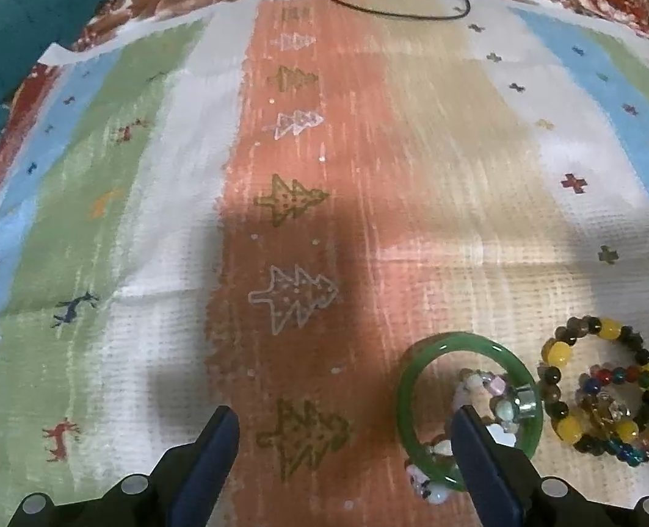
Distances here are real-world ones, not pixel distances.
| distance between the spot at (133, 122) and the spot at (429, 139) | 0.244 m |
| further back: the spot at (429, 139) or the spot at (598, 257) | the spot at (429, 139) |
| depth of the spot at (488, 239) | 0.196 m |
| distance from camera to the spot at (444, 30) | 0.326 m |
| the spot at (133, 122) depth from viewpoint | 0.284 m |
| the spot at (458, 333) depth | 0.171 m |
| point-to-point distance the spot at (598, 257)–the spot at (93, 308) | 0.307 m |
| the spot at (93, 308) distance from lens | 0.193 m |
